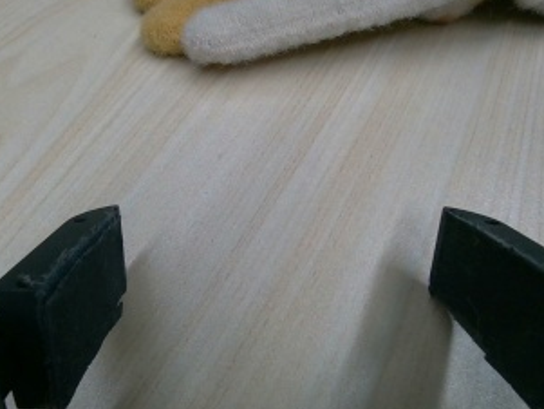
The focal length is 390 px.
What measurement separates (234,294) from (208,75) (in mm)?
79

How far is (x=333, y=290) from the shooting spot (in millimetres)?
105

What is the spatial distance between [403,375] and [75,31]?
159mm

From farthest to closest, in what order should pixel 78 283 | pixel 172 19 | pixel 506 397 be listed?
pixel 172 19 → pixel 506 397 → pixel 78 283

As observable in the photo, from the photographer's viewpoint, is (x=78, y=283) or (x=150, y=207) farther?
(x=150, y=207)

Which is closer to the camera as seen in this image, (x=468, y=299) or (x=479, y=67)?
(x=468, y=299)

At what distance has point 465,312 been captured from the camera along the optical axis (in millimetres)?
84

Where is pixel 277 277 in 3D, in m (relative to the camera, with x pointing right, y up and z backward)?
(0.001, -0.020, -0.106)

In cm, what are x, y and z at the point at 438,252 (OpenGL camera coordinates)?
(3.7, -1.1, -9.1)

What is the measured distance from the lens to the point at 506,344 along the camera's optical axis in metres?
0.074

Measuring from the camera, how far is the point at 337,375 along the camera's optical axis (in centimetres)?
9.6

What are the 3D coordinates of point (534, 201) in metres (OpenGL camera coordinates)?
(0.078, 0.001, -0.122)

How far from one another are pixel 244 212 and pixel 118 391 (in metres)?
0.056

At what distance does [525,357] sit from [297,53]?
11.6 cm

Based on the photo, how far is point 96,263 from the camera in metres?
0.073

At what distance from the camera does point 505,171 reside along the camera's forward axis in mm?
127

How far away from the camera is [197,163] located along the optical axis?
4.73 inches

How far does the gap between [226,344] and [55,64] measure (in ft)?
0.378

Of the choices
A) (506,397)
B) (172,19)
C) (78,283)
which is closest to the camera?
(78,283)

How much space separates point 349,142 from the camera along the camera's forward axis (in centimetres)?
12.8

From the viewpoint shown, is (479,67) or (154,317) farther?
(479,67)

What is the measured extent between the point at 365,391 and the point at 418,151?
74 mm

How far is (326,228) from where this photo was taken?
113 millimetres
